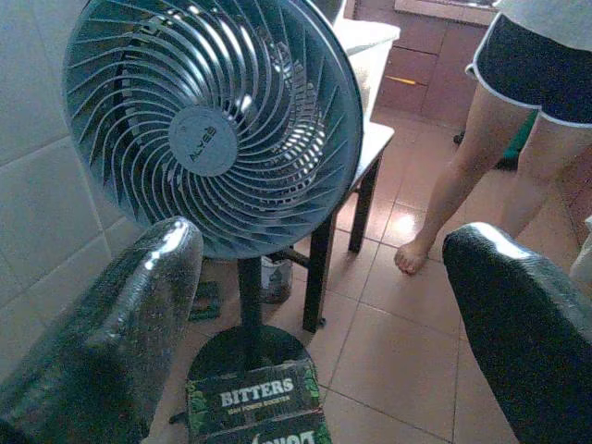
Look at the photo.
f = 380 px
Operator: Tell me the distance from the viewpoint to the spot at pixel 141,88. No need to be exact.
Robot: Approximately 31 centimetres
Operator: Along the viewing direction, how far away is the spot at pixel 417,322? No need to be exact.
Robot: Approximately 96 centimetres
Operator: What's the distance to the spot at pixel 140,76 from the camera position? No need to be exact.
Robot: Approximately 30 centimetres
Operator: depth from camera for the spot at pixel 100,308
No need to be exact.
Robot: Approximately 6 centimetres
Operator: For this image, determine the depth of the spot at pixel 556,104. No need to be exact.
Robot: Approximately 79 centimetres
Operator: The spot at pixel 6,32 or the spot at pixel 379,260: which one is nearer the camera?
Robot: The spot at pixel 6,32
